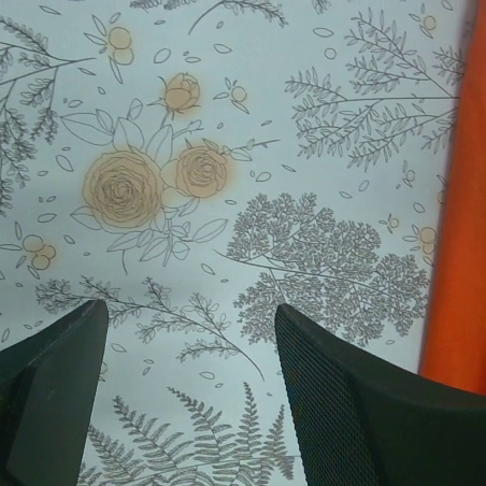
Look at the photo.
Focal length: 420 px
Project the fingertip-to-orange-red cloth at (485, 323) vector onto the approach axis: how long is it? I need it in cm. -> 5.3
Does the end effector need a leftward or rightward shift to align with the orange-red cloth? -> right
